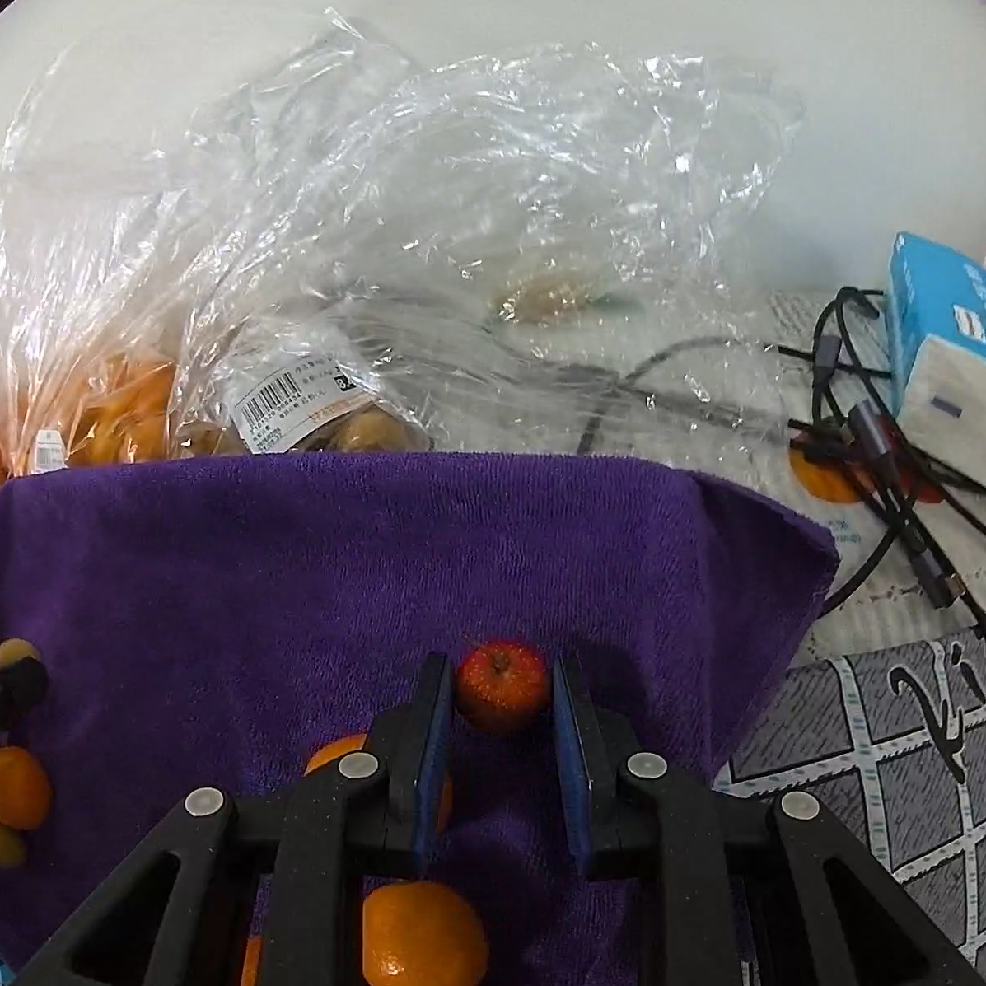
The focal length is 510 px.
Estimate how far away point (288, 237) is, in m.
0.174
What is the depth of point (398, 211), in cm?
16.3
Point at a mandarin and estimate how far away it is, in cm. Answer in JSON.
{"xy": [422, 940], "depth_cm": 8.1}
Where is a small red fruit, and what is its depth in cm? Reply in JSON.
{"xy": [502, 689], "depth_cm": 11.7}
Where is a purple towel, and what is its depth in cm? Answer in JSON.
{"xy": [328, 573], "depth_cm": 15.6}
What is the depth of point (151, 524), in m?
0.167
